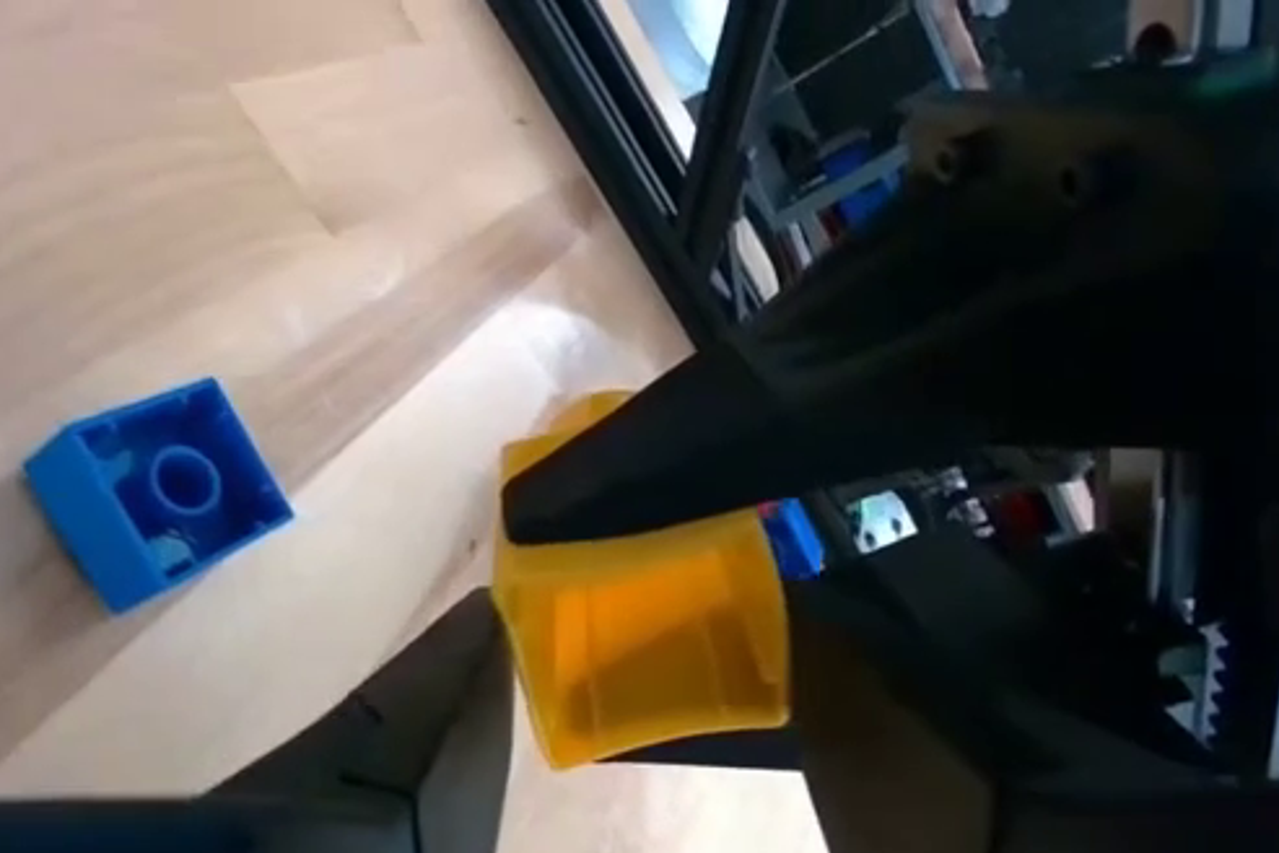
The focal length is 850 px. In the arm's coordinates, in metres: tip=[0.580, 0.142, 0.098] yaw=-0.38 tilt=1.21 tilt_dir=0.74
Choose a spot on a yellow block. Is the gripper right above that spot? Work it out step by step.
Yellow block: at (644, 613)
Where the gripper would land: (635, 612)
Gap right in the picture ≈ -0.002 m
Gap up in the picture ≈ -0.002 m
Picture right, in the arm's axes = (cos(yaw), sin(yaw)) = (cos(-0.38), sin(-0.38)) = (0.929, -0.371)
Picture up, in the arm's axes = (-sin(yaw), cos(yaw)) = (0.371, 0.929)
Move = gap right × picture right + gap up × picture up = -0.002 × (0.929, -0.371) + (-0.002) × (0.371, 0.929) = (-0.003, -0.001) m
Goal = tip + move = (0.580, 0.142) + (-0.003, -0.001) = (0.577, 0.141) m
Length of the move = √((-0.003)² + (-0.001)²) = 0.003 m
Lined up (within 0.02 m)? 0.003 < 0.02, so yes
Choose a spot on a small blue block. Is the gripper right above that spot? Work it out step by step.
Small blue block: at (154, 488)
Where the gripper would land: (635, 612)
Gap right in the picture ≈ -0.038 m
Gap up in the picture ≈ 0.031 m
Picture right, in the arm's axes = (cos(yaw), sin(yaw)) = (cos(-0.38), sin(-0.38)) = (0.929, -0.371)
Picture up, in the arm's axes = (-sin(yaw), cos(yaw)) = (0.371, 0.929)
Move = gap right × picture right + gap up × picture up = -0.038 × (0.929, -0.371) + 0.031 × (0.371, 0.929) = (-0.024, 0.043) m
Goal = tip + move = (0.580, 0.142) + (-0.024, 0.043) = (0.556, 0.185) m
Length of the move = √((-0.024)² + 0.043²) = 0.049 m
Lined up (within 0.02 m)? 0.049 ≥ 0.02, so no
